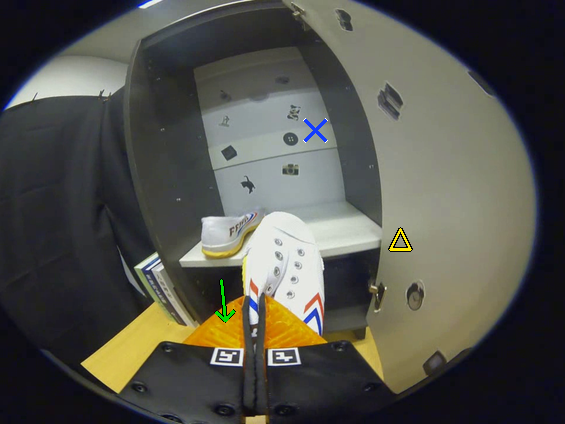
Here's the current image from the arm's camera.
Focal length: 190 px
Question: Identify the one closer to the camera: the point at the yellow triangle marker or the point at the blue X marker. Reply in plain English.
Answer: The nearer one is the point at the yellow triangle marker.

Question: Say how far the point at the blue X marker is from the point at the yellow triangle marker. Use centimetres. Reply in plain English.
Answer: Straight line: 39.0 centimetres.

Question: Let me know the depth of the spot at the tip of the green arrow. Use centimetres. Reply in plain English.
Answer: Somewhere near 9.6 centimetres.

